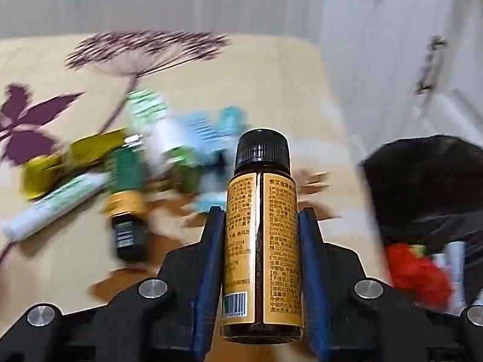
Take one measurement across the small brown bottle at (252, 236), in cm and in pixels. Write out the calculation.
Actual span: about 2.2 cm
Opposite edges: (225, 235), (299, 239)
Apparent span = sqrt((299 - 225)^2 + (239 - 235)^2) = 74 px
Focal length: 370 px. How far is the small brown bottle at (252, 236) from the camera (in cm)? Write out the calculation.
Depth = focal length * actual span / apparent span = 370 * 2.2 / 74 = 11.0 cm
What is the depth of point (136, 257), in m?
0.177
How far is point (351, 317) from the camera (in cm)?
7.3
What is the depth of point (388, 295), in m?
0.075
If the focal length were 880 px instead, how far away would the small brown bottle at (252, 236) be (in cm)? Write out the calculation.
Depth = focal length * actual span / apparent span = 880 * 2.2 / 74 = 26.2 cm
